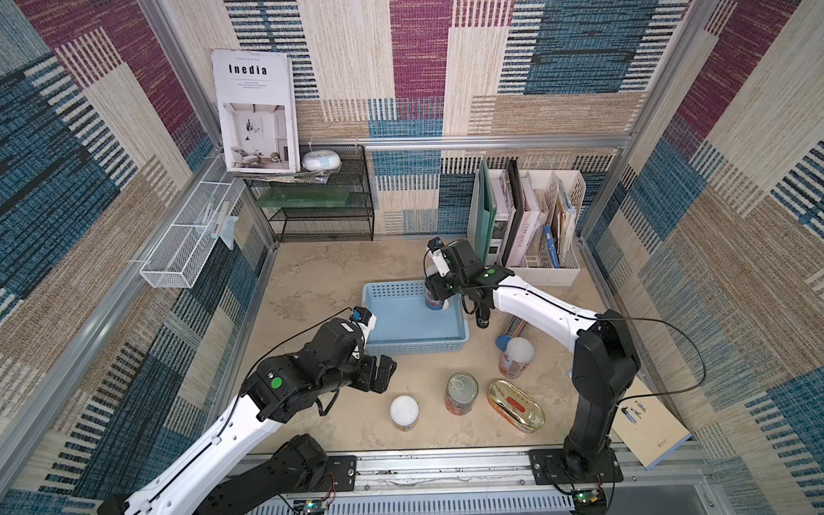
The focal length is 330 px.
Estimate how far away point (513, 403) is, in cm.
81.5
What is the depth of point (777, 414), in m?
0.607
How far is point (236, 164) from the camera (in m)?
0.819
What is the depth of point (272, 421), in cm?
44.2
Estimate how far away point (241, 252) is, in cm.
106.5
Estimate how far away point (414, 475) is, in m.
0.757
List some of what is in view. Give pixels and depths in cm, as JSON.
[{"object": "green tray on shelf", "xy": [319, 197], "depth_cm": 103.6}, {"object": "white round device", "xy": [318, 159], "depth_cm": 87.0}, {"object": "black wire mesh shelf", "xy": [353, 222], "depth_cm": 121.4}, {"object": "Inedia magazine", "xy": [258, 104], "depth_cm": 78.3}]
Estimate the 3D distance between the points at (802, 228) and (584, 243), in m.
0.712
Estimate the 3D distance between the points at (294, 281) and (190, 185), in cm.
42.6
